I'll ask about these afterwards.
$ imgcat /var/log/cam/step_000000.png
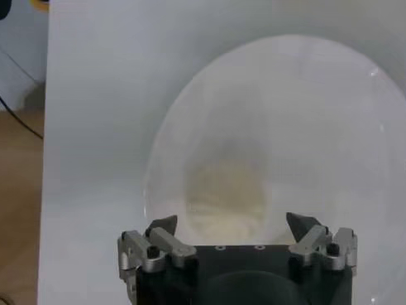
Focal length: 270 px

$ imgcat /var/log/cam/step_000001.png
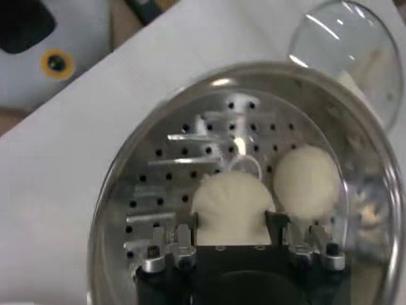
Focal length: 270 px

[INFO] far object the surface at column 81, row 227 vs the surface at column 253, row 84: The surface at column 81, row 227
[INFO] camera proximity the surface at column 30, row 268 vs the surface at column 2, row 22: The surface at column 30, row 268
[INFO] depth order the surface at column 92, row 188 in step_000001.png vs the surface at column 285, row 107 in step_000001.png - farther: The surface at column 92, row 188 in step_000001.png
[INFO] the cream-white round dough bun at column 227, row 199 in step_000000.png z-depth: 27.4 cm
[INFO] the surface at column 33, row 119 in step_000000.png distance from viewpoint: 84.2 cm
